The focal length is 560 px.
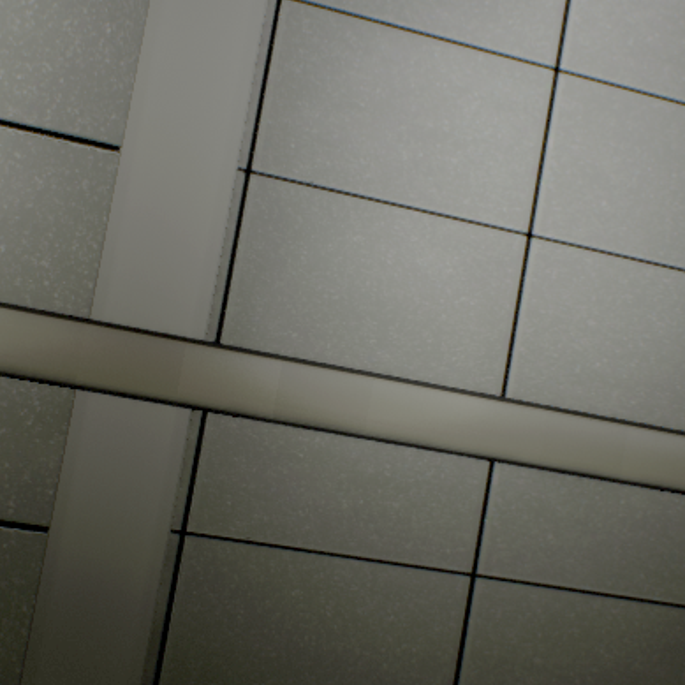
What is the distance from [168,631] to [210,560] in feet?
0.69

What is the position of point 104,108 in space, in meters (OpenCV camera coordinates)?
(-0.63, -0.61, 1.46)

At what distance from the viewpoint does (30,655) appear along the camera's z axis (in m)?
1.27

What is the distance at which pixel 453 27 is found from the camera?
1701 millimetres

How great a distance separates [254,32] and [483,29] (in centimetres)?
66

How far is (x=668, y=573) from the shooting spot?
1.72 metres

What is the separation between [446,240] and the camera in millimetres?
1643

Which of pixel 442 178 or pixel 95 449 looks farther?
pixel 442 178

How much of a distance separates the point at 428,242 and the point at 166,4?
36.5 inches

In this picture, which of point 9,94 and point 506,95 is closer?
point 9,94

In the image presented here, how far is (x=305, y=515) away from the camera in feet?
4.88

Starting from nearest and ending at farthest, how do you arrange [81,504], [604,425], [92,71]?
[81,504], [92,71], [604,425]

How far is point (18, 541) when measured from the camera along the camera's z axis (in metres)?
1.32

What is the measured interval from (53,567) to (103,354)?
55cm

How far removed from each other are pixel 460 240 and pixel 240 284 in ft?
2.07

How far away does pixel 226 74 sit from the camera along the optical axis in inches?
59.6

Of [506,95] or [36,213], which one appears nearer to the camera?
[36,213]

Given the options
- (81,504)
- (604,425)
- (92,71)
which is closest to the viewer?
(81,504)

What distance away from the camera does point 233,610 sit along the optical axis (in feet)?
4.66

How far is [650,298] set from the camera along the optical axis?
1.77 meters

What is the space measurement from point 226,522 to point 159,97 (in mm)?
1120

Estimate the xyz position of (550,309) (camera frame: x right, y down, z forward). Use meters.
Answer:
(0.58, -0.09, 1.70)

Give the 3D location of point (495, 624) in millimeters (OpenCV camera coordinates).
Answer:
(424, 798, 1582)
